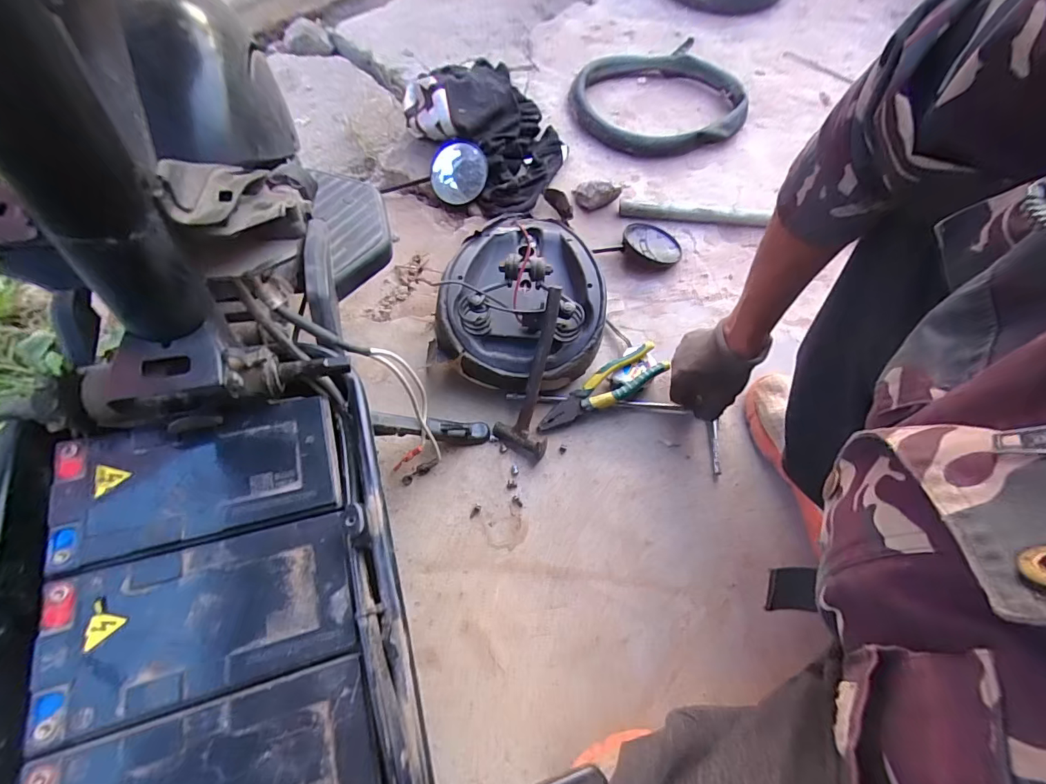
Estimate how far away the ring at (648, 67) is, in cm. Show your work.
Opposite edges: (574, 121), (742, 83)
Actual size across the line of sight ≈ 34.8 cm
Apparent size = √((742 − 574)² + (121 − 83)²) = 172 px
Focal length ≈ 450 px
Depth = focal length × actual size ÷ apparent size = 450 × 34.8 ÷ 172 = 91.0 cm
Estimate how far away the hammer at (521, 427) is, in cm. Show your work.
Opposite edges: (550, 286), (532, 463)
Actual size across the line of sight ≈ 23.2 cm
Apparent size = √((550 − 532)² + (463 − 286)²) = 178 px
Depth = focal length × actual size ÷ apparent size = 450 × 23.2 ÷ 178 = 58.7 cm
